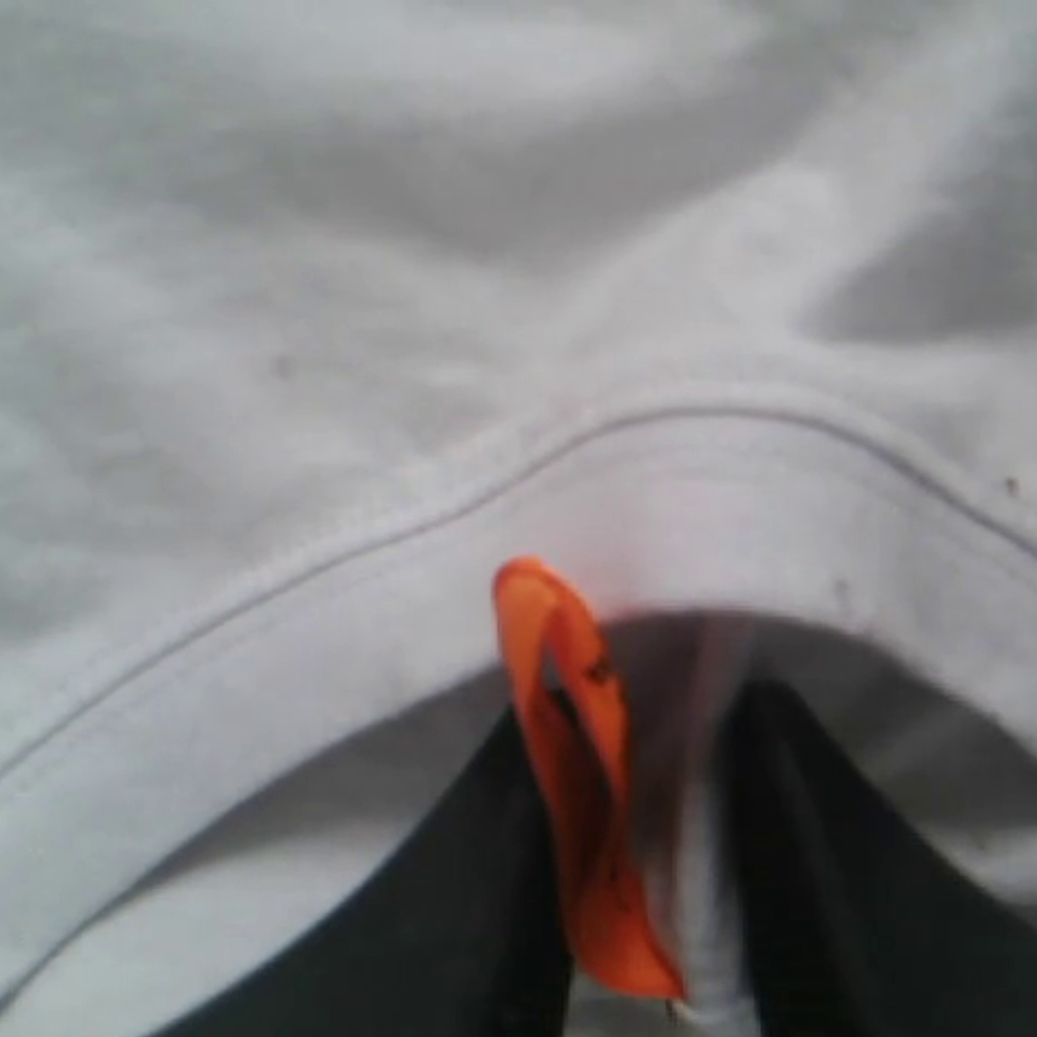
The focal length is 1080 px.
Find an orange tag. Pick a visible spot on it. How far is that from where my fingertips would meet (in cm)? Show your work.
Where the fingertips would meet: at (659, 771), depth ≈ 12.0 cm
Orange tag: at (575, 774), depth ≈ 10.2 cm
Forward = object depth - fingertip depth = 10.2 - 12.0 = -1.8 cm
Right of the fingertips ≈ -0.8 cm
Down from the fingertips ≈ -0.4 cm
Total distance = √(forward² + right² + down²) = √((-1.8)² + (-0.8)² + (-0.4)²) = 2.0 cm
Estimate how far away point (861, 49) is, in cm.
10.1
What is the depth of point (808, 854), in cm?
8.7
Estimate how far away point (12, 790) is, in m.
0.115
